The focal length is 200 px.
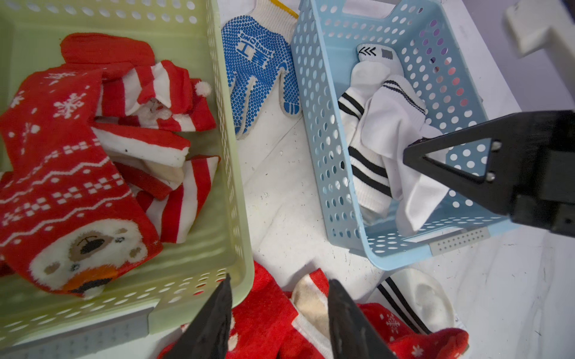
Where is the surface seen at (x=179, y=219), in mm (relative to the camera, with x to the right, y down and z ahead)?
(-95, 36, 186)

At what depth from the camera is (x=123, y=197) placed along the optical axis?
0.15 m

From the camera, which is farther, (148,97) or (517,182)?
(148,97)

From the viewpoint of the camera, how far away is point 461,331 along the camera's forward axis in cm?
18.7

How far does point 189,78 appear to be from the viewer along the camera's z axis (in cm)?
22.4

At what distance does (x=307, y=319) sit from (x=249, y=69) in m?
0.28

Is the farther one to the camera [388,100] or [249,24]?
[249,24]

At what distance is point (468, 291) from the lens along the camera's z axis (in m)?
0.28

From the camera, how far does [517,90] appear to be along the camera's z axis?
0.45 m

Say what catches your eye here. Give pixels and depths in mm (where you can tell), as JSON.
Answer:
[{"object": "green basket", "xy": [229, 174]}, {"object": "blue-dotted glove", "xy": [258, 71], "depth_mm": 271}, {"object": "blue basket", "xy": [321, 130], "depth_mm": 225}]

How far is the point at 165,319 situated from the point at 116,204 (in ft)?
0.28

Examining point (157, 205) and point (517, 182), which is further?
point (157, 205)

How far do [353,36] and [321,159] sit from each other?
0.20 metres

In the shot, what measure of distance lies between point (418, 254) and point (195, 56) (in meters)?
0.31

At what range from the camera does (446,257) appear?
0.28 metres

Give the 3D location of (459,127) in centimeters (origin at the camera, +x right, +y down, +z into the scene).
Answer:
(23.6, -6.2, 27.0)

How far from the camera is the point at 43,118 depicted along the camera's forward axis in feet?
0.45

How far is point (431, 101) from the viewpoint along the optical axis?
0.30 m
